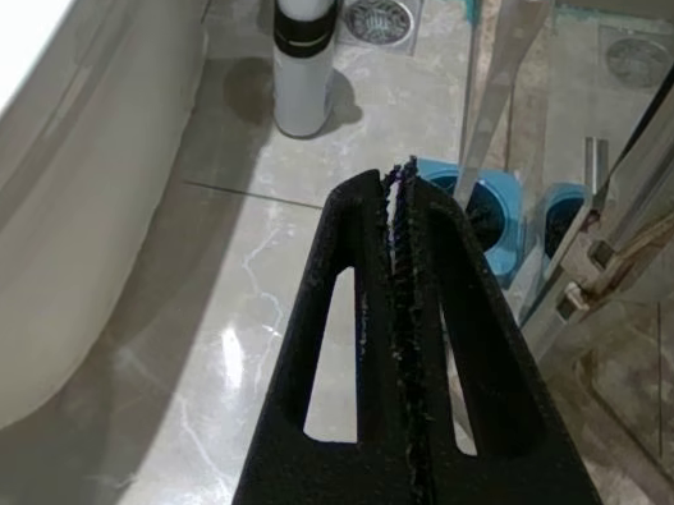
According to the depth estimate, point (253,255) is 837 mm from the camera.
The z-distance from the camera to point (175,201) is 864 mm.
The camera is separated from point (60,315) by 704 mm.
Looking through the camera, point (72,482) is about 716 mm away.
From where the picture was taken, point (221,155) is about 896 mm away.
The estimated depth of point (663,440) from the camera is 745 mm.
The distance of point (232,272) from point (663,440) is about 429 mm.
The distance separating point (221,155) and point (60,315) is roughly 274 mm.
